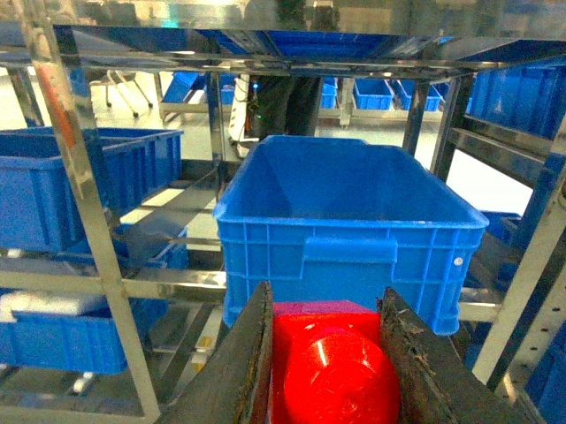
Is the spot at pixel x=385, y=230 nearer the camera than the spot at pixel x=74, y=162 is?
yes
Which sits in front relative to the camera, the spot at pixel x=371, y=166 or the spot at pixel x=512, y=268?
The nearer one is the spot at pixel x=512, y=268.
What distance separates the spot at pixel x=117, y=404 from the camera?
Roughly 32.9 inches.
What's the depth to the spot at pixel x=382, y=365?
Maybe 2.9 inches.
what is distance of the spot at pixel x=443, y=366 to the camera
2.6 inches from the camera.
